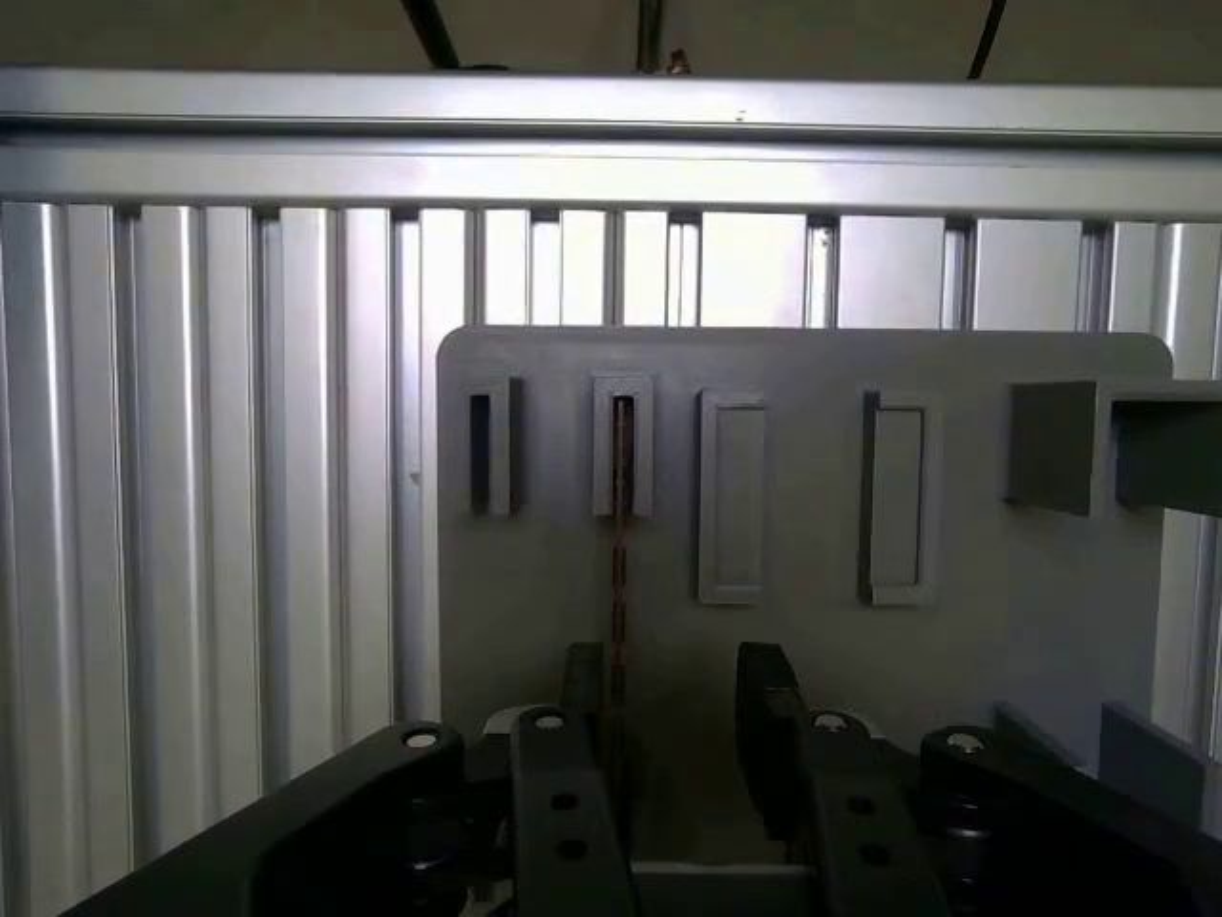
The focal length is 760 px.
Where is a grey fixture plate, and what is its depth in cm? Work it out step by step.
Pixel: (1033, 616)
Edges: (442, 591), (1158, 598)
Size in pixels = √((1158 - 442)² + (598 - 591)²) = 716 px
Physical size ≈ 20.6 cm
Distance from the camera = focal length × physical size / size in pixels = 760 × 20.6 / 716 = 21.9 cm
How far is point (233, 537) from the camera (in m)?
0.220
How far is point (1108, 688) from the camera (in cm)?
21.7
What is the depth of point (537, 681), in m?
0.215
